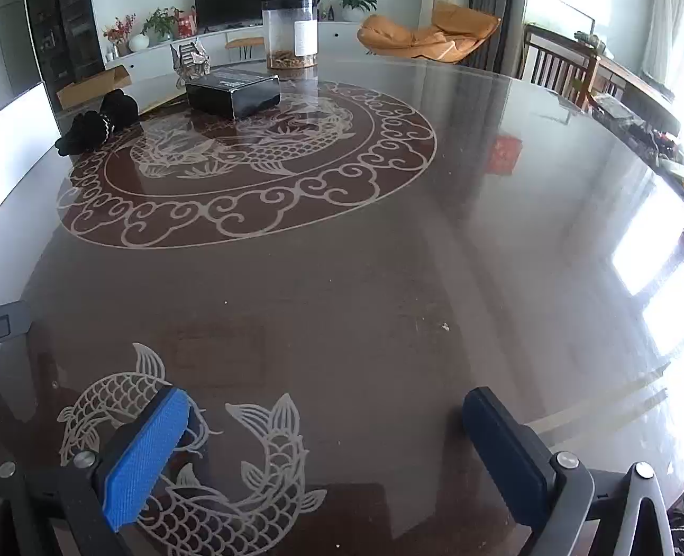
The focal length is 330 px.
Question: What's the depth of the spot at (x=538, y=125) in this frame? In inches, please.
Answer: 13.1

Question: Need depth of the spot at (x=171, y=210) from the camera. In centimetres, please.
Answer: 18.0

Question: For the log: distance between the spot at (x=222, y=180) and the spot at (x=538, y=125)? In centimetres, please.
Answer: 38.5

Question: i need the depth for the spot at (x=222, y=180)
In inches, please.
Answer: 7.9

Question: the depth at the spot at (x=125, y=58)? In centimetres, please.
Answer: 188.7

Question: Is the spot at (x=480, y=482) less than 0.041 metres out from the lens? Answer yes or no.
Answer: No

